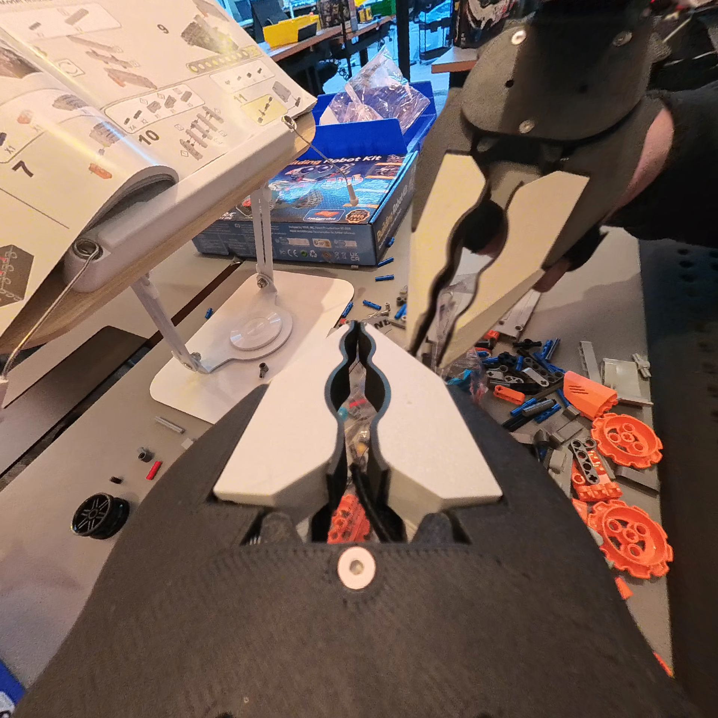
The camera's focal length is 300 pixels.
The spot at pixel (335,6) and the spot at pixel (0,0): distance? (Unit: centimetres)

329.5 cm.

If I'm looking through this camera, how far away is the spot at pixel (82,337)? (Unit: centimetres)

41.8 cm.

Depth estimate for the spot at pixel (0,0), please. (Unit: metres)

0.176 m.

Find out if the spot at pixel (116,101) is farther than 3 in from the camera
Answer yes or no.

Yes.

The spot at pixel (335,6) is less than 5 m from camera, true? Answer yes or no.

Yes.

